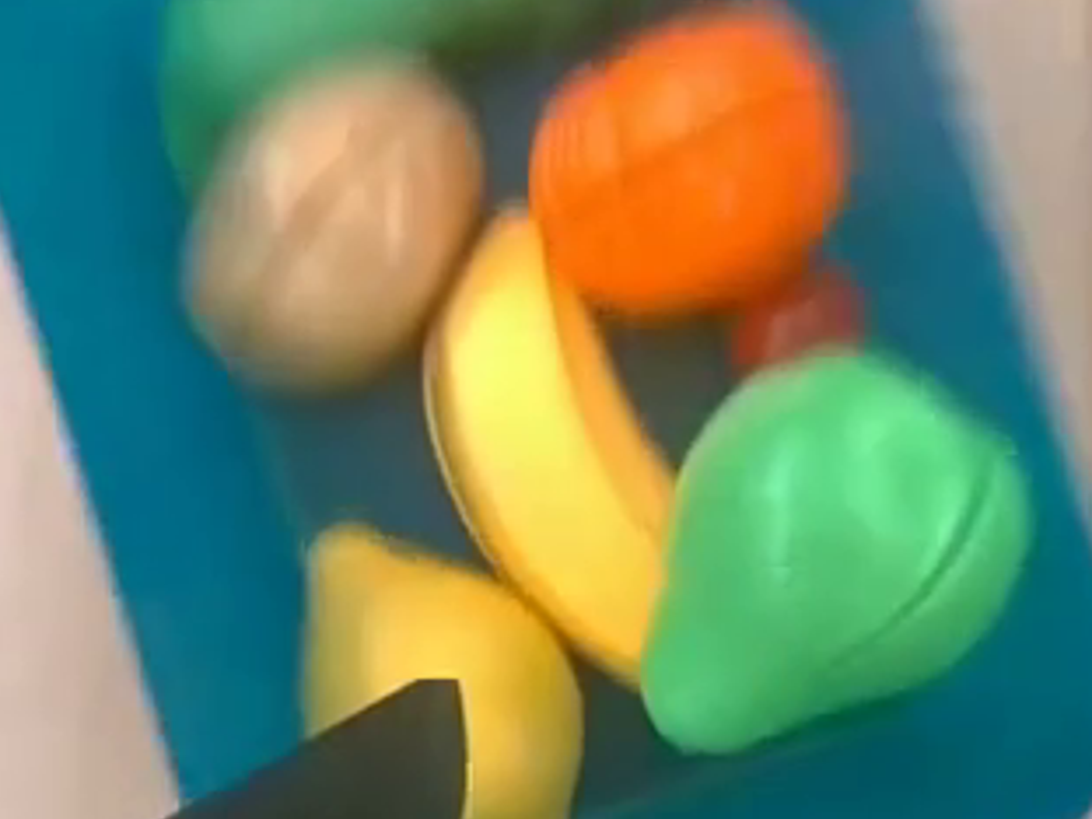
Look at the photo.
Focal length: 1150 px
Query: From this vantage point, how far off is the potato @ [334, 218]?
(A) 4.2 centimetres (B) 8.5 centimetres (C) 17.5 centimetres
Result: (C)
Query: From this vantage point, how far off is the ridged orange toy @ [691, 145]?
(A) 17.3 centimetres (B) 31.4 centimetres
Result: (A)
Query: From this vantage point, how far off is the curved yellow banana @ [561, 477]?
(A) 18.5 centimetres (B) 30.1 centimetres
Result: (A)
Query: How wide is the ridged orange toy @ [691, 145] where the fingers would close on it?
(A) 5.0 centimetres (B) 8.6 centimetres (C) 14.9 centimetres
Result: (A)
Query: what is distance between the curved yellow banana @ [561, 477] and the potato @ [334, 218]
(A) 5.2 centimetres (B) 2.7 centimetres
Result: (A)
